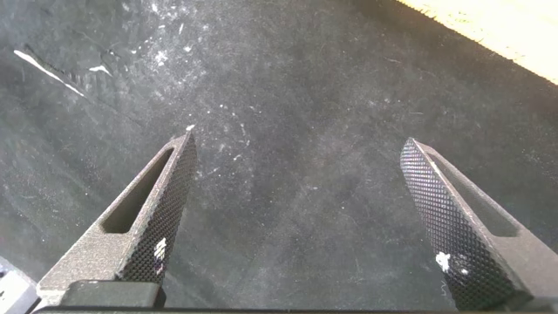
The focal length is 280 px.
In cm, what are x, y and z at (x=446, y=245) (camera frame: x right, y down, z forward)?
(5.4, 2.7, 8.9)

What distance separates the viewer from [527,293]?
2.46 inches

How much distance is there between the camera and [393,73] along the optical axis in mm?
240

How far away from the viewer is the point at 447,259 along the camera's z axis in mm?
88

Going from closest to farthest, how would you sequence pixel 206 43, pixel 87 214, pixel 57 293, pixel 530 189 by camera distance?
pixel 57 293, pixel 530 189, pixel 206 43, pixel 87 214

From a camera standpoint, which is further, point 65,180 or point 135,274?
point 65,180

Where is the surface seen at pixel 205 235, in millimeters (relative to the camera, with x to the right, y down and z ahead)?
(-72, 76, 285)

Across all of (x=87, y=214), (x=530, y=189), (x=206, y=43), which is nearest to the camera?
(x=530, y=189)

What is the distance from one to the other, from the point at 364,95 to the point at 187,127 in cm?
17.1

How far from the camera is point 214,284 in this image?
285 mm

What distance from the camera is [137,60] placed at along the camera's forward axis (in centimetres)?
29.0

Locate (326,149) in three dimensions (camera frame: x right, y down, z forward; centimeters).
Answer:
(4.5, -0.9, 25.5)

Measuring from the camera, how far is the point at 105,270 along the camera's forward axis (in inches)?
2.81

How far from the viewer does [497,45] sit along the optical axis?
0.716 feet

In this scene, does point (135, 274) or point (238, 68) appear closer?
point (135, 274)

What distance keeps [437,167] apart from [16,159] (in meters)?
0.422

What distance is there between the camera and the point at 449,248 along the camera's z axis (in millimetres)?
88

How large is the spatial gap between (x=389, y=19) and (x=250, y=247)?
0.786ft

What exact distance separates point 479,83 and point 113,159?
35.1 cm

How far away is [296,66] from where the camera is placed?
0.257 metres

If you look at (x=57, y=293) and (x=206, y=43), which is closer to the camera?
(x=57, y=293)

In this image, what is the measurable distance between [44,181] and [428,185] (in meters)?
0.385

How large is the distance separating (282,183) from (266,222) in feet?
0.136
